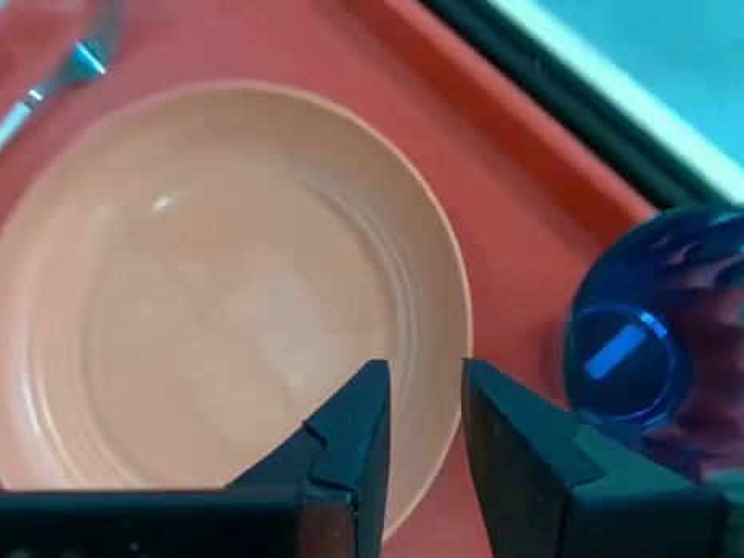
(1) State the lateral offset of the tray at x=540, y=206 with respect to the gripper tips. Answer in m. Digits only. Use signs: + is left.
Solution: -0.071
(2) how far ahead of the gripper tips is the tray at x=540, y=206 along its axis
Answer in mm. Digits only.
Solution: 171
